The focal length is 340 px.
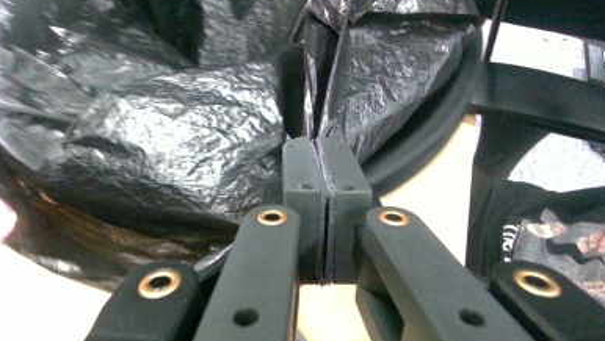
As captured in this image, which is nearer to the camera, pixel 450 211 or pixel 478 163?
pixel 450 211

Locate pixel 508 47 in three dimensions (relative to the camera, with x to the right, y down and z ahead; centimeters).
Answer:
(87.7, -52.4, 147.2)

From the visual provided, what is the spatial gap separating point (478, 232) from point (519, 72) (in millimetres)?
253

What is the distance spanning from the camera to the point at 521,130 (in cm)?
49.9

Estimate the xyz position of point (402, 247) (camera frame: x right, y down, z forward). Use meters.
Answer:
(0.021, 0.016, 0.070)

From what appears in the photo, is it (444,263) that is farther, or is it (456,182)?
(456,182)

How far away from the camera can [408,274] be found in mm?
62

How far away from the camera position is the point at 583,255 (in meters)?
0.372

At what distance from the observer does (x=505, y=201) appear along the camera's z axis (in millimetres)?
452

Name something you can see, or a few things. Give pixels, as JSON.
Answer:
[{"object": "bag", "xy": [179, 136]}]

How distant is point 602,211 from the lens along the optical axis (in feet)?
1.317

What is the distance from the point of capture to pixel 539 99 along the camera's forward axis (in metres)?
0.477

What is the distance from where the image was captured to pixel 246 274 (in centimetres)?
6.2

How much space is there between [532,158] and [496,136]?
0.909m

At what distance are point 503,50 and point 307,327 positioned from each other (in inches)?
61.04

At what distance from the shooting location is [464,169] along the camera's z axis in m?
0.449

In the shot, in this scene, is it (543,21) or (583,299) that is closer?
(583,299)

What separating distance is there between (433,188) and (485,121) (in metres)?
0.159
